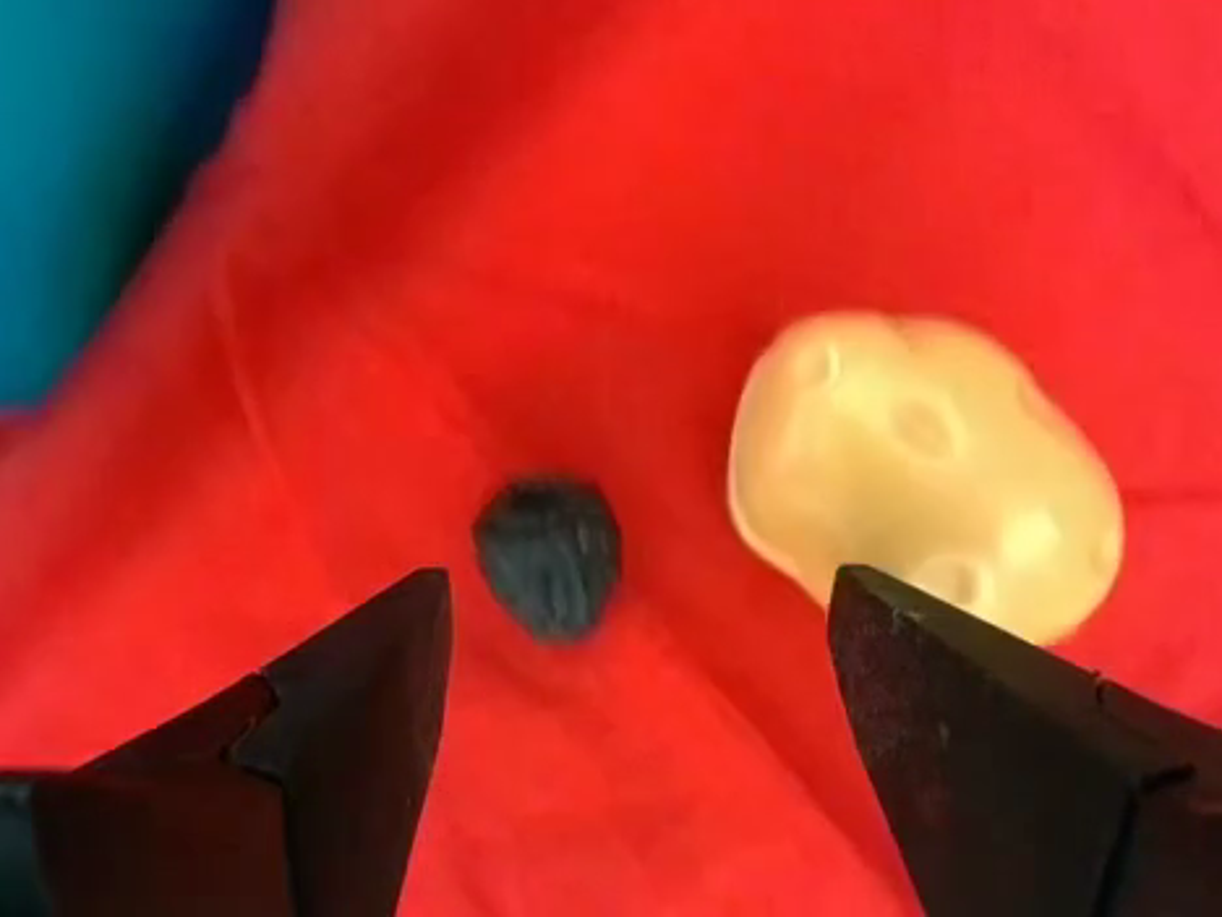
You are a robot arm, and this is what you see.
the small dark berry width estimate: 23 mm
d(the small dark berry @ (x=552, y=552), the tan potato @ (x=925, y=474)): 57 mm
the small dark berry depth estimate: 138 mm
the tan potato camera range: 115 mm
